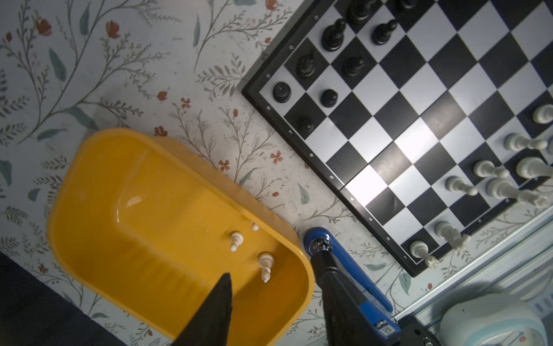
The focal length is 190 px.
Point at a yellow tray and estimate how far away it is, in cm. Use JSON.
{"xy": [134, 209], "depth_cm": 24.2}
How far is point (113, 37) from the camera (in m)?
0.202
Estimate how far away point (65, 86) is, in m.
0.216
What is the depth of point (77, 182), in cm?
17.5
